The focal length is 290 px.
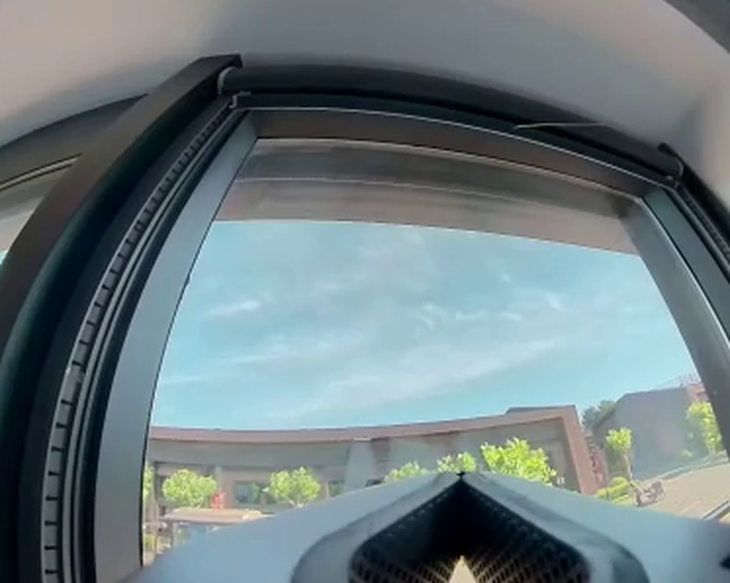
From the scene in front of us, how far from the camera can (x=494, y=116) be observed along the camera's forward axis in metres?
0.37

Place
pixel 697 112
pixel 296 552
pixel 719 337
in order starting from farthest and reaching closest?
1. pixel 697 112
2. pixel 719 337
3. pixel 296 552

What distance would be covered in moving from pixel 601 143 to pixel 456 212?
27.8 cm

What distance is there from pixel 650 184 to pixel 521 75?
1.127 feet

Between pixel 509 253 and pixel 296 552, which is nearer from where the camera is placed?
pixel 296 552

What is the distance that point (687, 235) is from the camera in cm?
33.9

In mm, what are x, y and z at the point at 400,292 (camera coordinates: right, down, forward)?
(51, 1, 435)

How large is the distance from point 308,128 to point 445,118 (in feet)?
0.67

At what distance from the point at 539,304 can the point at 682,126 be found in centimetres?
54.2

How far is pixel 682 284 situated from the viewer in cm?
36.1

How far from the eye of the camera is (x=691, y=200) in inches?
13.23

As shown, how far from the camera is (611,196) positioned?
1.585 ft

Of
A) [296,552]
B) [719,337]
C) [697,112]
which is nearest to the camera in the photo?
[296,552]

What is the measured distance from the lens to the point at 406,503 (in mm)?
74

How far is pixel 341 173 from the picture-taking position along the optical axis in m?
0.50

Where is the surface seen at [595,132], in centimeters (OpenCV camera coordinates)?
(35.4, -28.3, 36.6)

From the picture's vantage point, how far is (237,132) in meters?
0.39

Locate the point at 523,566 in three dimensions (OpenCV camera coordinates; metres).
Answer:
(0.039, 0.077, 0.053)

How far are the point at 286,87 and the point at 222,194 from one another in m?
0.16

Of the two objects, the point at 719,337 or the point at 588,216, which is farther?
the point at 588,216

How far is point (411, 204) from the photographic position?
0.50m

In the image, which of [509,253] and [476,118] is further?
[509,253]

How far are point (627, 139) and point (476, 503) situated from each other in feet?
2.04
